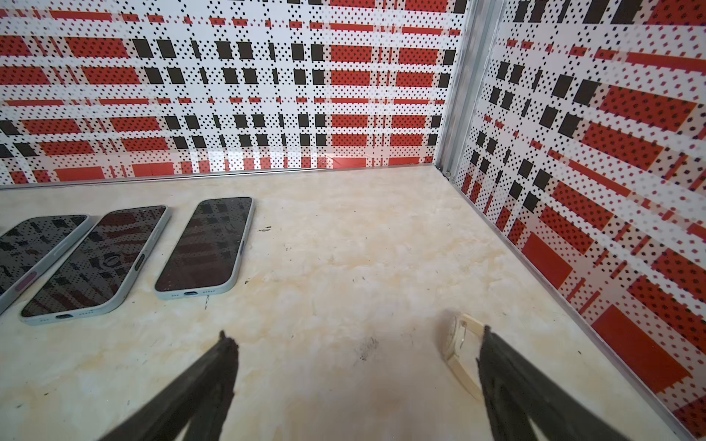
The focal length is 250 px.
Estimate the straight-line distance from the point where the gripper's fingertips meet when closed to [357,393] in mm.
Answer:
114

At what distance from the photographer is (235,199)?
1.137 feet

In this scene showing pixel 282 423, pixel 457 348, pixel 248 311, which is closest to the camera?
pixel 282 423

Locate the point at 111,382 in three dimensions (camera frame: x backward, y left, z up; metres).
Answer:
(-0.181, 0.182, -0.115)

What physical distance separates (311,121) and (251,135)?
11.3 cm

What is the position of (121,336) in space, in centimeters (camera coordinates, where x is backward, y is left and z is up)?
(-20.7, 19.9, -9.5)

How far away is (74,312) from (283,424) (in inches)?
8.16

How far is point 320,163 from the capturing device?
493 millimetres

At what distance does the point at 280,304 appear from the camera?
236mm

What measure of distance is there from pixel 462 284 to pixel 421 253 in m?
0.06

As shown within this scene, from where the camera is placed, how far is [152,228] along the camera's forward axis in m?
0.29

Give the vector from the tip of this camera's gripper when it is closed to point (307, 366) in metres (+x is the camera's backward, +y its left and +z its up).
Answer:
(-0.101, 0.039, -0.062)

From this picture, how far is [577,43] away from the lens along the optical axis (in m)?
0.27

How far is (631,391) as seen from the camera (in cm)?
19.0

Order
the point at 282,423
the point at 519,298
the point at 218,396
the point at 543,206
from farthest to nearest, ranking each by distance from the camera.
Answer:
the point at 543,206
the point at 519,298
the point at 282,423
the point at 218,396

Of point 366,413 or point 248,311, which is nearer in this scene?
point 366,413

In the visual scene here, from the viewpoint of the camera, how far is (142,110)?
1.313 feet

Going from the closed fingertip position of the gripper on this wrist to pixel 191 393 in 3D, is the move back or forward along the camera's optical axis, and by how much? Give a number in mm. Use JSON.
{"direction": "back", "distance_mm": 25}

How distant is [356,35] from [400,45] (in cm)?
7.4

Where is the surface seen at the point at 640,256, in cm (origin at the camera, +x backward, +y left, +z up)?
(-23.5, -26.9, -3.7)

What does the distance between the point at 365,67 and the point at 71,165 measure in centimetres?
52.5

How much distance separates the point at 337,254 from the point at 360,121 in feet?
0.89

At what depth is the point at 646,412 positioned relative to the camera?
179 mm

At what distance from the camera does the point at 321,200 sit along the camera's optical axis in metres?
0.37

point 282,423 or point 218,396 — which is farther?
point 282,423

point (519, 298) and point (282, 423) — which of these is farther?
point (519, 298)

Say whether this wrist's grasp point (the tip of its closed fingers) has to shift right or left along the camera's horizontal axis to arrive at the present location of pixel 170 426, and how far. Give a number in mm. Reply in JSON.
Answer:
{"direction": "left", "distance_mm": 46}
